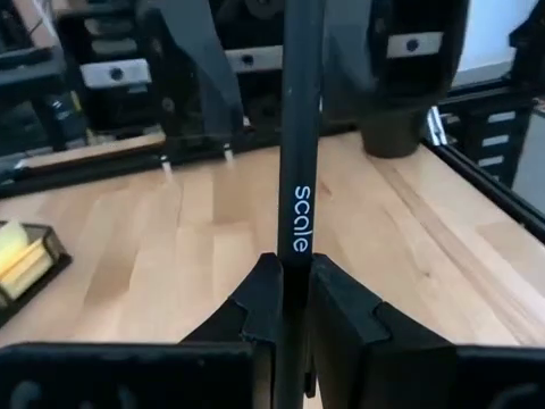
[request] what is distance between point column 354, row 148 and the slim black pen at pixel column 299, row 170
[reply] about 0.52 meters
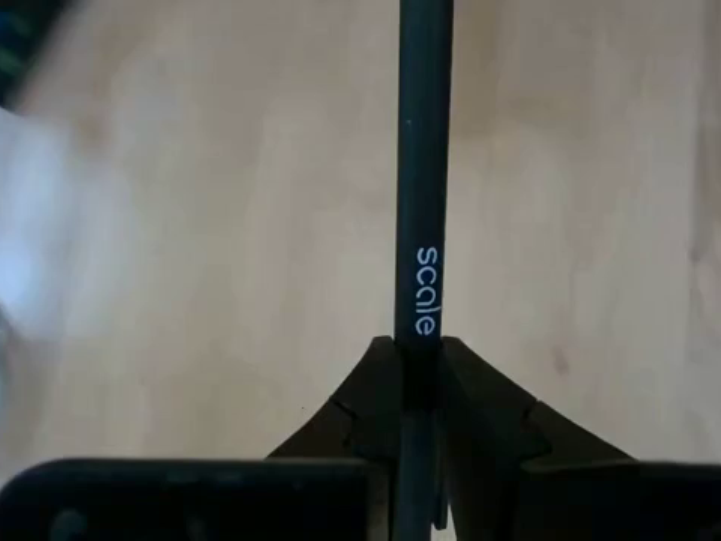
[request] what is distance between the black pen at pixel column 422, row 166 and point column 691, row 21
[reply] about 0.23 meters
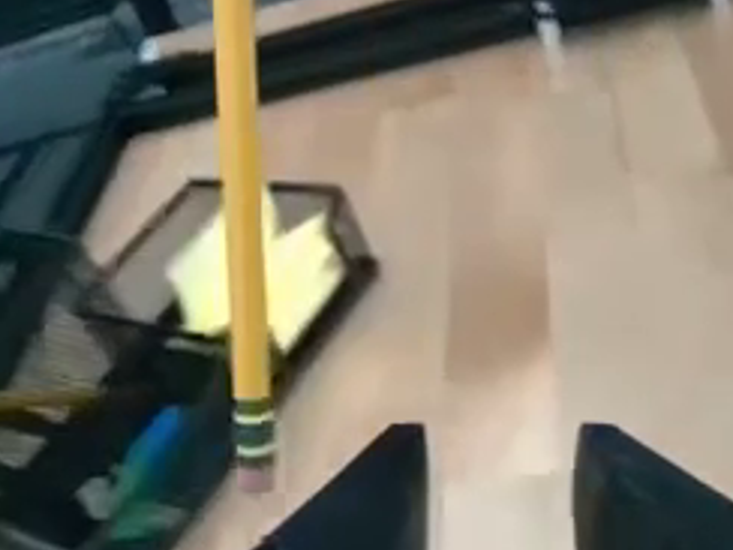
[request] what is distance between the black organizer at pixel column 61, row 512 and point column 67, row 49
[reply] about 3.29 meters
